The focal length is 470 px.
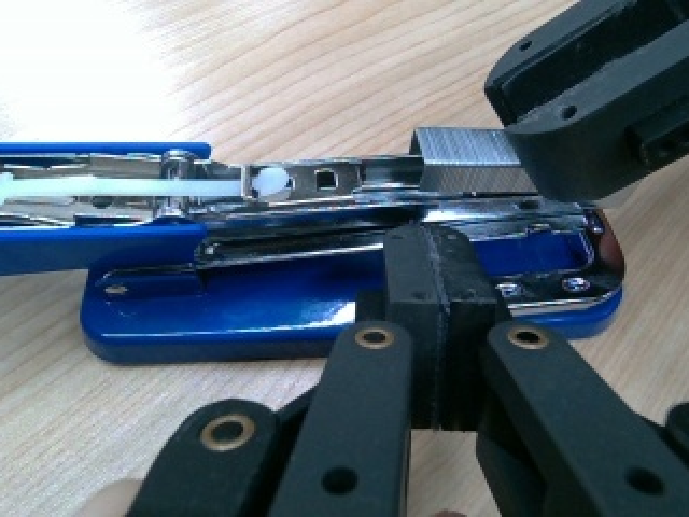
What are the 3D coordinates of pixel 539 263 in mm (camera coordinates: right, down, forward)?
(50, 1, 117)

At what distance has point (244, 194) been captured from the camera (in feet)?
0.327

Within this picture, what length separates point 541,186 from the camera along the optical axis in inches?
3.67

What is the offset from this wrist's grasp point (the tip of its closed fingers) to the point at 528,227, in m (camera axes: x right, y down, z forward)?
(0.028, -0.010, 0.001)

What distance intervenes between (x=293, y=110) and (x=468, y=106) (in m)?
0.064

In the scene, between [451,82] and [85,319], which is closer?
[85,319]

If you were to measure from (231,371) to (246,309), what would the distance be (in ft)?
0.051

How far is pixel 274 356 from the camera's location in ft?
0.363

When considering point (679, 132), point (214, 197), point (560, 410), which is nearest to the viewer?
point (560, 410)

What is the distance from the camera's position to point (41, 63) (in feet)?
0.557

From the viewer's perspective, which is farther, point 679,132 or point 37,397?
point 37,397

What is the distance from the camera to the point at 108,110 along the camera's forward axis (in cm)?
15.8

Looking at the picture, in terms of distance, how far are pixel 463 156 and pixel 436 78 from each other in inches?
3.74

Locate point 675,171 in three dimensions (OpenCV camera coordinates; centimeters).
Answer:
(11.7, -3.1, 15.7)

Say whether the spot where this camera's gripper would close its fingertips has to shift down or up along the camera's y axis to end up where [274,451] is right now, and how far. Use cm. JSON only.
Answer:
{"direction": "down", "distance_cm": 1.9}

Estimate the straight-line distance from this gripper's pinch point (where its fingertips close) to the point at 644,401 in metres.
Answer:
0.067

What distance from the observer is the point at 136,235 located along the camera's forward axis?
92mm

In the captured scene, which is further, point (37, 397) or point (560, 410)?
point (37, 397)

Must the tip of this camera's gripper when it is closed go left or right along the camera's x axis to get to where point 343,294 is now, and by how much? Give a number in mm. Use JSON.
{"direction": "left", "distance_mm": 17}

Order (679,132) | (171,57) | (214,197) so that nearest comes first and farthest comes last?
(679,132) → (214,197) → (171,57)

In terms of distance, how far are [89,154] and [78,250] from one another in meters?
0.022

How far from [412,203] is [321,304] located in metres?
0.031

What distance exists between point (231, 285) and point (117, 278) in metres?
0.024

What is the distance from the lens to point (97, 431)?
102 mm

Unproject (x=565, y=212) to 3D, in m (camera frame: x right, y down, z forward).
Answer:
(0.055, -0.012, 0.113)

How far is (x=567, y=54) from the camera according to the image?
0.300 ft

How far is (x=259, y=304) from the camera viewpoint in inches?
4.27
